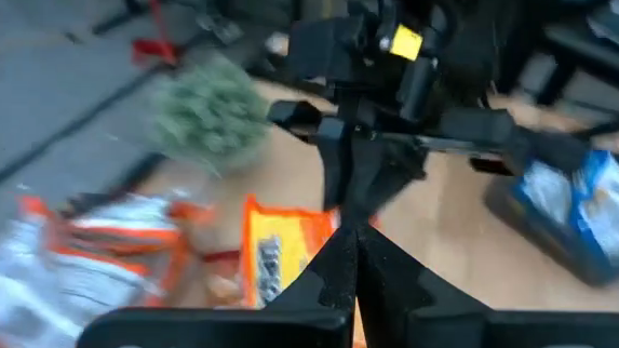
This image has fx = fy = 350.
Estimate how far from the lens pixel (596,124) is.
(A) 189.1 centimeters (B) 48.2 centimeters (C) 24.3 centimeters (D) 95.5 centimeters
B
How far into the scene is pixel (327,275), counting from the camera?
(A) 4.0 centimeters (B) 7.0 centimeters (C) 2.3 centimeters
B
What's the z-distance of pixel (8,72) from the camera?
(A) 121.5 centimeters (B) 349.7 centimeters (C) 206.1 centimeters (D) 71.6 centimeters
C
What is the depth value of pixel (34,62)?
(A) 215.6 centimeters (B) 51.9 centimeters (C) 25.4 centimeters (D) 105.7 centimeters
A
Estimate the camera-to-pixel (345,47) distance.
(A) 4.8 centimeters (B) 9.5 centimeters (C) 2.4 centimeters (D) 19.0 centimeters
D
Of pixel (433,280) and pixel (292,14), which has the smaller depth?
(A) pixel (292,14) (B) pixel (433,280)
B
